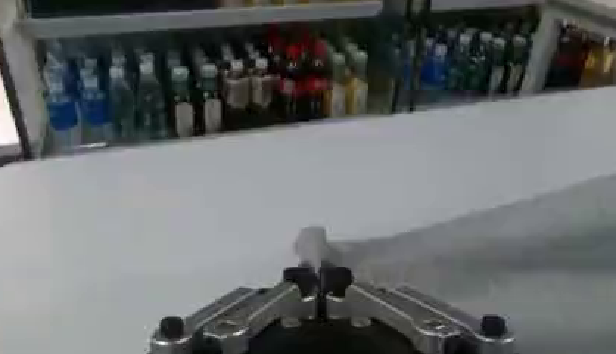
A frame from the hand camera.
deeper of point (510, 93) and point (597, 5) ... Point (510, 93).
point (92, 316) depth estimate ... 305 millimeters.
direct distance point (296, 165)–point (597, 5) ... 1027 millimeters.
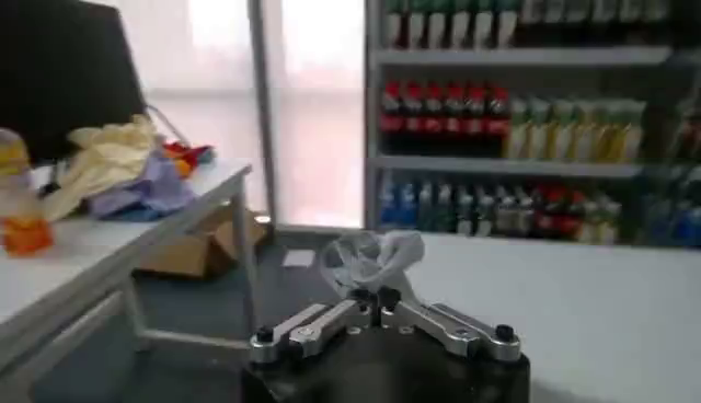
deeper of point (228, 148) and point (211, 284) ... Point (228, 148).
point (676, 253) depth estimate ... 552 millimeters.
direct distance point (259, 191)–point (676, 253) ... 1926 millimeters.
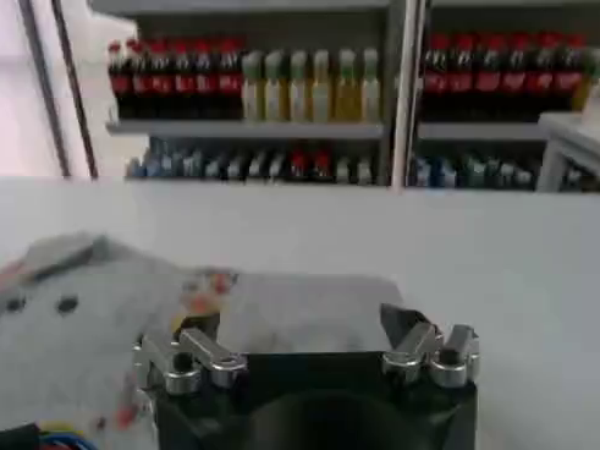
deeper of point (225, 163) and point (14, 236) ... Point (225, 163).
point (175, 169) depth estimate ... 1361 millimeters.
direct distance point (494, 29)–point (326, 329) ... 1436 millimeters.
